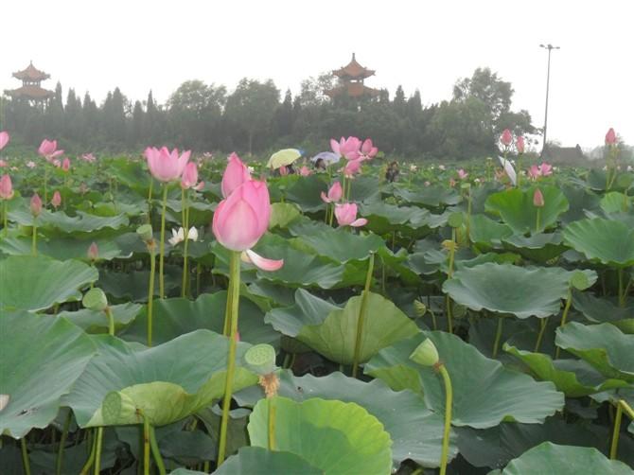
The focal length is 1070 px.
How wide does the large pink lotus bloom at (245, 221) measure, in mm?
About 122 mm, judging by the image.
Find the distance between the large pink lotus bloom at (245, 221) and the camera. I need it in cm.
It's roughly 219.3 cm from the lens.
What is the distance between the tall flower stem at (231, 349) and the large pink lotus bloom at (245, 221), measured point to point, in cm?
Approximately 26.2 cm.
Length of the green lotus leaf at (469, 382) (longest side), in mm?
close to 407 mm
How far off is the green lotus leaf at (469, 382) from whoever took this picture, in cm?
Estimated at 226.7 cm.
